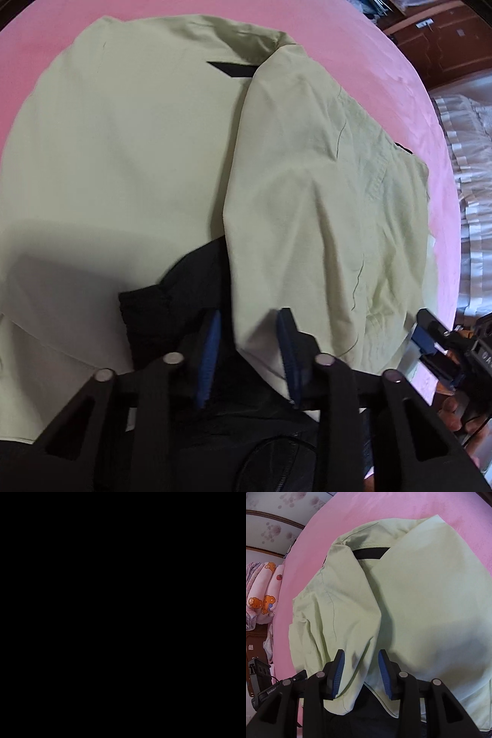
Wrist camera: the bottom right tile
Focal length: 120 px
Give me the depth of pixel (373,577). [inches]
6.9
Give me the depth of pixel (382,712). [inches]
5.1
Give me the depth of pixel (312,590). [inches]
9.9
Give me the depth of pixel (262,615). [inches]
32.4
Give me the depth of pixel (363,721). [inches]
5.8
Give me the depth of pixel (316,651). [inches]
8.1
